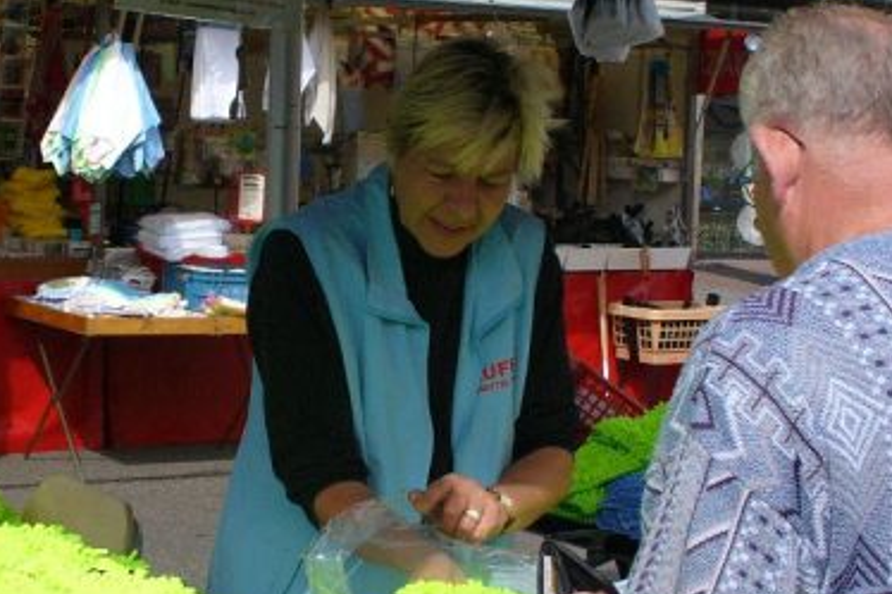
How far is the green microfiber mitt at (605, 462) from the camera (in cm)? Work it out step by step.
Edges: (663, 403), (561, 515)
Physical size ≈ 28.0 cm
Size in pixels = √((663 - 561)² + (515 - 403)²) = 151 px
Focal length ≈ 1780 px
Distance from the camera = focal length × physical size / size in pixels = 1780 × 28.0 / 151 = 330.1 cm
